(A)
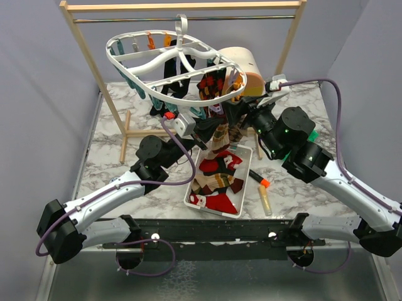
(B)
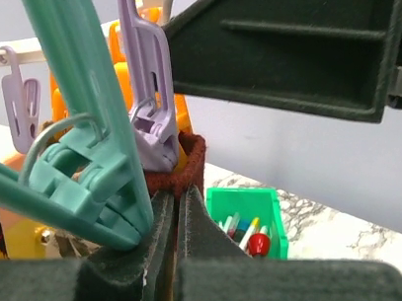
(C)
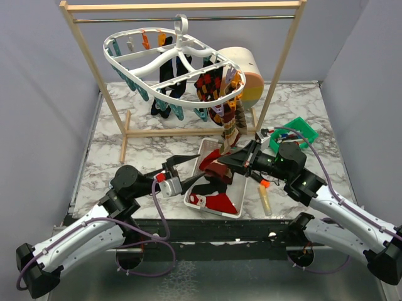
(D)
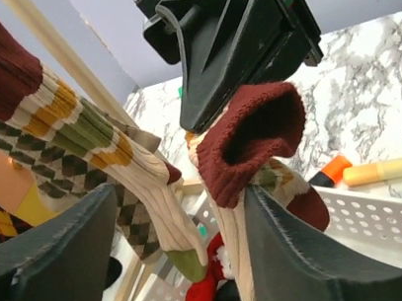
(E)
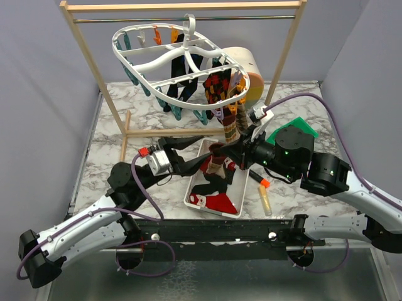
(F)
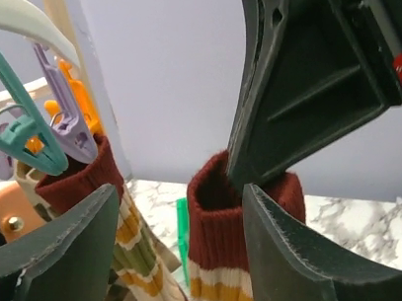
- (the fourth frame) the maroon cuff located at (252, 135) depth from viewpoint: 16.0 centimeters.
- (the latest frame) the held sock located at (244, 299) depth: 18.8 centimeters.
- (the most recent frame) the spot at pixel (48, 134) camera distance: 16.5 centimeters.
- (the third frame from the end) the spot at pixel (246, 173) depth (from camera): 14.3 centimeters.
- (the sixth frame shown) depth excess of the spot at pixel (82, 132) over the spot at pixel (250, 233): 8.9 centimeters.
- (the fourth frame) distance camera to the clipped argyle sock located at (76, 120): 26.1 centimeters.
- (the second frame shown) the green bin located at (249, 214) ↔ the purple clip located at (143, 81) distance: 58.4 centimeters.
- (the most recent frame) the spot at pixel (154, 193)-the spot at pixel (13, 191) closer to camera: The spot at pixel (13, 191).
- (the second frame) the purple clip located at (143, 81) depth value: 13.1 centimeters.
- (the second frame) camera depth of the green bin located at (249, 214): 68.9 centimeters.
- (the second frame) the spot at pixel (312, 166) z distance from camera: 79.9 centimeters.
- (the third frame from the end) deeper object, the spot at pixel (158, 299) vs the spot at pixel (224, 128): The spot at pixel (158, 299).
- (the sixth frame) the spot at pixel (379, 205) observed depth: 74.2 centimeters.
